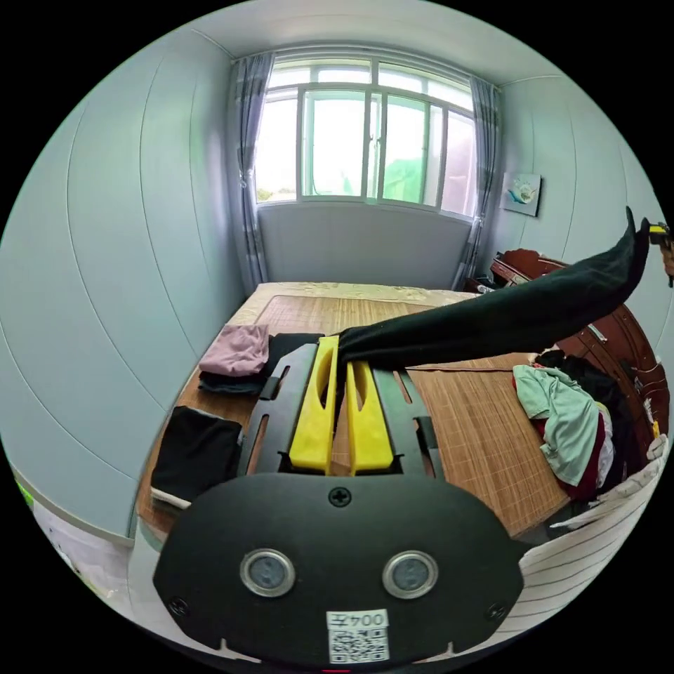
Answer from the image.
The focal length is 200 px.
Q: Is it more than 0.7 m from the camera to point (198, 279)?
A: Yes.
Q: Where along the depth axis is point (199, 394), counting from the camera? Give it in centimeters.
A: 75.1 cm.
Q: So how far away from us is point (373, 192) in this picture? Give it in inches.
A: 79.2 in.
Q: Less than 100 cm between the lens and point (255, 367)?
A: Yes.
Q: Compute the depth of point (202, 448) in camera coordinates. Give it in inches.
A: 20.1 in.
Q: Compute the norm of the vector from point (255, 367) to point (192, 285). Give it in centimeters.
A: 145.9 cm.
